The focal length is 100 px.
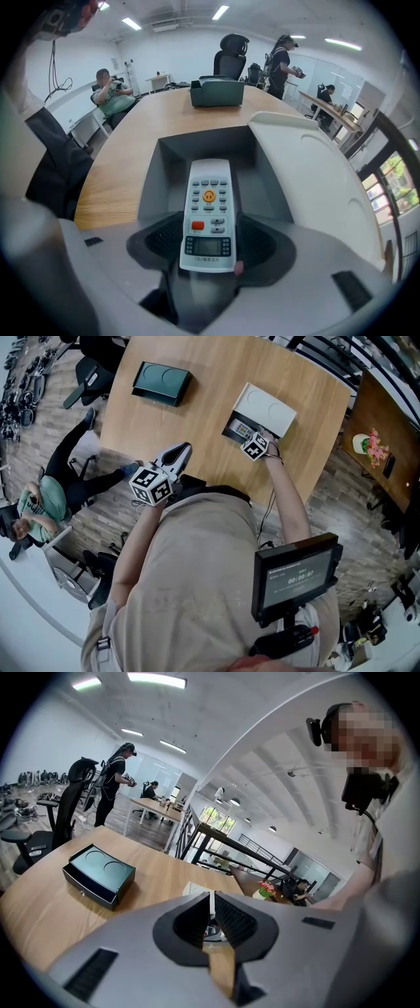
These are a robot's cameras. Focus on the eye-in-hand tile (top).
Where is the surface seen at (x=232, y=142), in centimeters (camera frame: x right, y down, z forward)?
(3.1, -3.3, 13.4)

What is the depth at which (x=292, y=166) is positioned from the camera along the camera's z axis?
7.2cm

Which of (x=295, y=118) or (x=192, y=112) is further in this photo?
(x=192, y=112)

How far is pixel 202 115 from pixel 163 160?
0.662 feet

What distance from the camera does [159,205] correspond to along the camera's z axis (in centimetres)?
9.8

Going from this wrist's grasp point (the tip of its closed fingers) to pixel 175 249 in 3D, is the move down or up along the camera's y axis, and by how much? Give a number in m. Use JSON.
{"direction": "down", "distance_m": 0.023}

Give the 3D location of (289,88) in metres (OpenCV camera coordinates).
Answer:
(3.435, -3.350, 2.927)

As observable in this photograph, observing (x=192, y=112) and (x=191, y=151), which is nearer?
(x=191, y=151)

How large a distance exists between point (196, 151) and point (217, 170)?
0.05 m

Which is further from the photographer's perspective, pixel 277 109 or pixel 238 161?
pixel 277 109

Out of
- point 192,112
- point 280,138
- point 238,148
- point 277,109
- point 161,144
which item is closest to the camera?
point 280,138

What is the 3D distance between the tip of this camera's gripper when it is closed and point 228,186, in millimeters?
40

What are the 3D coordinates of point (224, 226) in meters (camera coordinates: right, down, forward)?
(0.014, 0.059, 0.088)

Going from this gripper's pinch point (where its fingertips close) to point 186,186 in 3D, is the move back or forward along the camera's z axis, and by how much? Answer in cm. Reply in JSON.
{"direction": "forward", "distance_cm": 2.7}

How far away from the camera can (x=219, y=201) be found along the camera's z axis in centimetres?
10.0

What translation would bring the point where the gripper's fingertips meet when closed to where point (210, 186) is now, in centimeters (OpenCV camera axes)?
(0.7, -3.0, 0.2)

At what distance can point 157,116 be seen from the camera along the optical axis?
0.28 metres

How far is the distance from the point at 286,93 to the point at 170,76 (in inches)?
210.96

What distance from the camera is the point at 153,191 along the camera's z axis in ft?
0.30

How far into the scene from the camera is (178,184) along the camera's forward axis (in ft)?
0.44

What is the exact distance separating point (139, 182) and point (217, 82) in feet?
1.09

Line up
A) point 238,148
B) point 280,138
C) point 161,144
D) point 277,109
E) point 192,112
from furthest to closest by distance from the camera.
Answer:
point 277,109 → point 192,112 → point 238,148 → point 161,144 → point 280,138

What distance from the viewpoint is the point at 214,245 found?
0.07m

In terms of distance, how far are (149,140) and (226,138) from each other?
0.610 ft

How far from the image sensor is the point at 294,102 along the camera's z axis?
294.4cm

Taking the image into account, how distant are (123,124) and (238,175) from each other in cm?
41.9

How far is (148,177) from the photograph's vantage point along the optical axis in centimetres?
8.8
